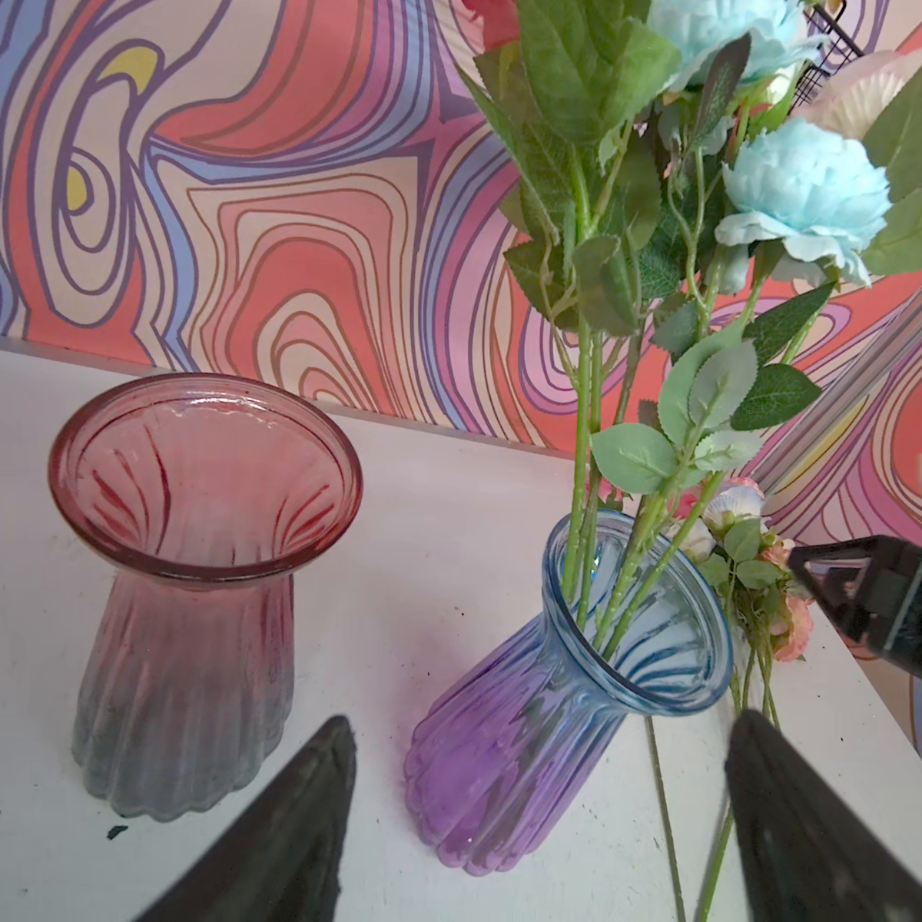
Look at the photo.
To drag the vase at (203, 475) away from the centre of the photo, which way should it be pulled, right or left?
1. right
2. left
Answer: 2
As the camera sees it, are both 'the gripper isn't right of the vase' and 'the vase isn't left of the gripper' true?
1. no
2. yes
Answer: 1
